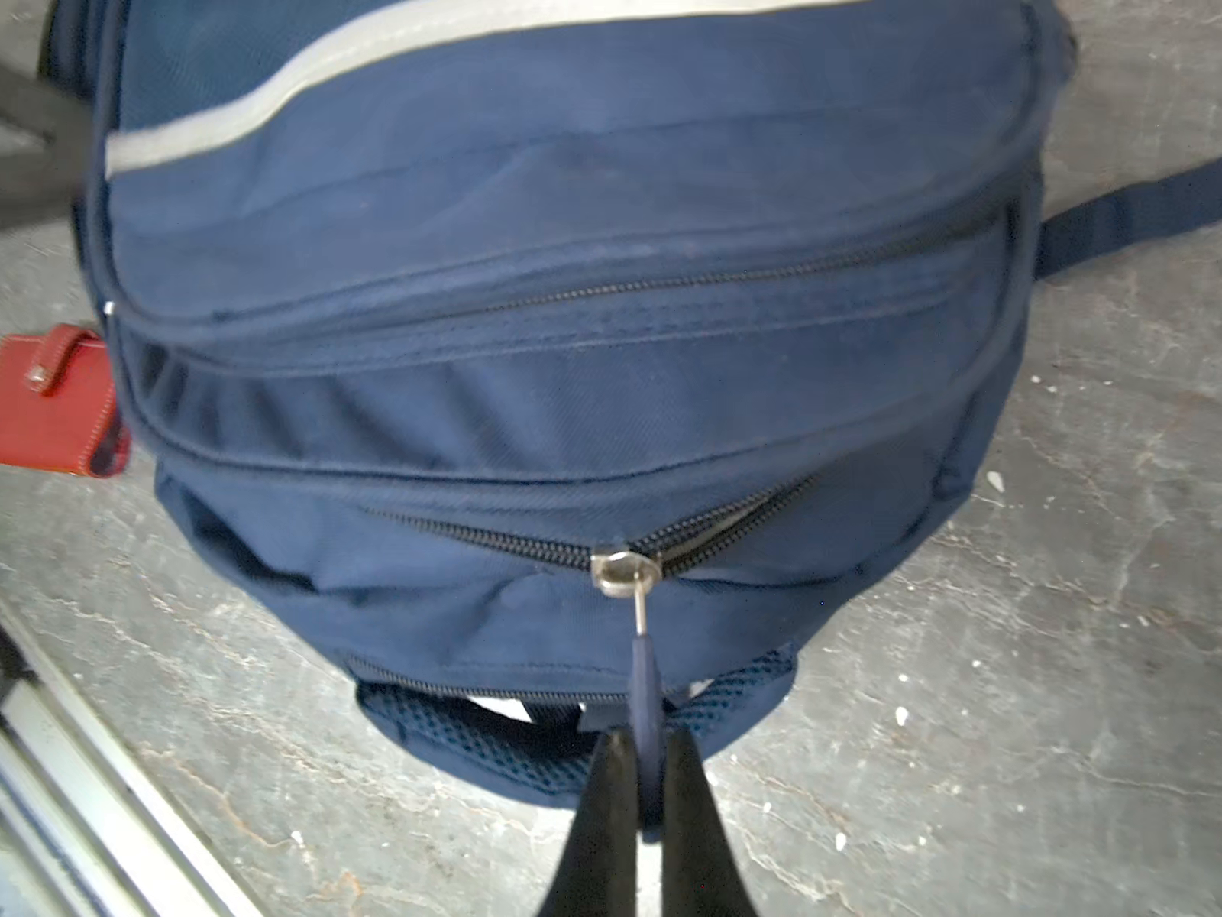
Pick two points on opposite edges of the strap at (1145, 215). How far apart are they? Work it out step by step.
Physical size ~ 2.3 cm
Opposite edges: (1136, 184), (1153, 238)
Size in pixels = sqrt((1153 - 1136)**2 + (238 - 184)**2) = 57 px
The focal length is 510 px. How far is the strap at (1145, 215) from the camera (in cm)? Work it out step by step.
Depth = focal length * physical size / size in pixels = 510 * 2.3 / 57 = 20.6 cm
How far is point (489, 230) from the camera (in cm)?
10.3
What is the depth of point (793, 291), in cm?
10.5
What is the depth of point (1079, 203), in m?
0.235
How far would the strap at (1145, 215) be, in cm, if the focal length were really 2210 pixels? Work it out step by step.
Depth = focal length * physical size / size in pixels = 2210 * 2.3 / 57 = 89.2 cm
